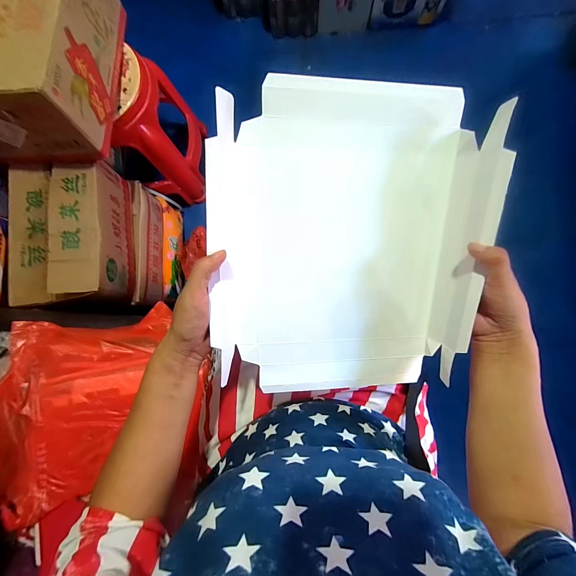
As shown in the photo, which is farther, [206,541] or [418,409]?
[418,409]

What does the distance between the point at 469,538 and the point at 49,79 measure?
0.899 m

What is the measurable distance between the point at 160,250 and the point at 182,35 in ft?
3.484

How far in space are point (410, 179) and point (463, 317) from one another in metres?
0.176

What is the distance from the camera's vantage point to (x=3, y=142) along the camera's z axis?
2.152 ft

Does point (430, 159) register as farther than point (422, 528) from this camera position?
Yes

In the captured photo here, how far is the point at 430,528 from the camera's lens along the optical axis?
9.13 inches

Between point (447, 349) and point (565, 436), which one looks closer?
point (447, 349)

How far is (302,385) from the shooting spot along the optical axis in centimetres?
38.1

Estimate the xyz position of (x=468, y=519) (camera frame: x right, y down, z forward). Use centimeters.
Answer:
(15.5, 19.9, 24.7)

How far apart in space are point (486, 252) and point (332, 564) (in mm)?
308

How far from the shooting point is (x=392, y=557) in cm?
21.0

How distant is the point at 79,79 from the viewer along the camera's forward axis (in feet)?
2.021

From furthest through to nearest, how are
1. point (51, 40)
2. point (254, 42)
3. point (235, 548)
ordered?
1. point (254, 42)
2. point (51, 40)
3. point (235, 548)

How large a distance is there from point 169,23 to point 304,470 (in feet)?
5.733

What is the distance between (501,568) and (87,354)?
0.633 metres

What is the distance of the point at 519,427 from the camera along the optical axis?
30.7 centimetres

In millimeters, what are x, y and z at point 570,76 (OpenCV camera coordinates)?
(1084, -811, 1102)

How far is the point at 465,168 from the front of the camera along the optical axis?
33.8 cm

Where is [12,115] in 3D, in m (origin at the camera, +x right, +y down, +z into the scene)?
(-0.550, -0.346, 0.575)

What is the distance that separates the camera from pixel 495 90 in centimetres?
117.7

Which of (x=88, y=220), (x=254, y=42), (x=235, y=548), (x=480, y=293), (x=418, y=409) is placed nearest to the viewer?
(x=235, y=548)

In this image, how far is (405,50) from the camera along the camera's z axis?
4.198ft
